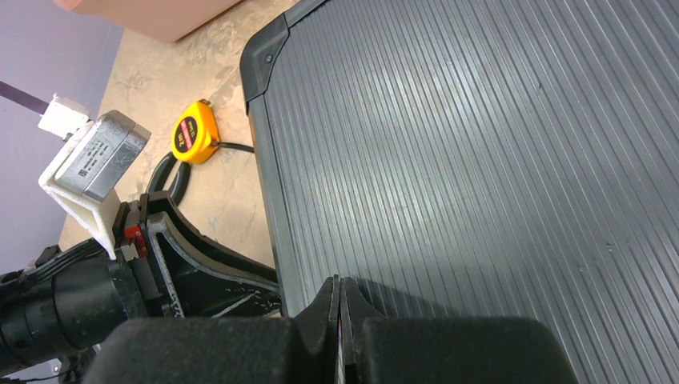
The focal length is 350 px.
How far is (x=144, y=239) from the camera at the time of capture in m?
0.20

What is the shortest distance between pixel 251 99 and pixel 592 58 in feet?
0.53

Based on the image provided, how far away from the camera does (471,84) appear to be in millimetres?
136

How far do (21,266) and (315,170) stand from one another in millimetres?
634

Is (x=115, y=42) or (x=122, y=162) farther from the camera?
(x=115, y=42)

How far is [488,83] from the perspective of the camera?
5.24 inches

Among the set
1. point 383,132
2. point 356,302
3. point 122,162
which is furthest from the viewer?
point 122,162

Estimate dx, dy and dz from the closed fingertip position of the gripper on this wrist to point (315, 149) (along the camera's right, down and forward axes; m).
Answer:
(-0.012, -0.059, 0.026)

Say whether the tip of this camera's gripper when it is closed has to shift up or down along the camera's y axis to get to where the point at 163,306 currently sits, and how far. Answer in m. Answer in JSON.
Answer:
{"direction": "down", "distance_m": 0.030}

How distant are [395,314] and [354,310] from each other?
1.96 inches

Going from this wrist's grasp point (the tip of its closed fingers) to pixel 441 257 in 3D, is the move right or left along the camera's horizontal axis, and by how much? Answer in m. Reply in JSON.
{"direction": "right", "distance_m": 0.039}

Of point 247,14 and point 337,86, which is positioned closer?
point 337,86

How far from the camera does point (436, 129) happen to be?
0.463ft

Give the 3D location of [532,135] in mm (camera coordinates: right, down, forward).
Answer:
(66, -22, 122)

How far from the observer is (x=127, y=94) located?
490 mm

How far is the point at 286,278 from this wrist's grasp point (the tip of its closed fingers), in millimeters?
37

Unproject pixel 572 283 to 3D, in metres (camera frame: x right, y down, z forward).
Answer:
(0.073, 0.028, 0.110)

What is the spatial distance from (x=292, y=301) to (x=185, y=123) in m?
0.28

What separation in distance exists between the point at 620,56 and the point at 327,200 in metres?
0.12

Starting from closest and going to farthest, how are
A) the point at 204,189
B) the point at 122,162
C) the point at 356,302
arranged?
the point at 356,302
the point at 122,162
the point at 204,189

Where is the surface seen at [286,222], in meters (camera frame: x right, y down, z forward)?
(-0.030, 0.013, 0.176)

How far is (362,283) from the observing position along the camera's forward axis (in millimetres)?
149

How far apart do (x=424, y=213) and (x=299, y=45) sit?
115 mm

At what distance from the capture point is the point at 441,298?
13.1 cm

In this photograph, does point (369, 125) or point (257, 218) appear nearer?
point (369, 125)

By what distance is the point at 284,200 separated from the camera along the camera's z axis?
179 mm

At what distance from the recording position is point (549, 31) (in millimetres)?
123
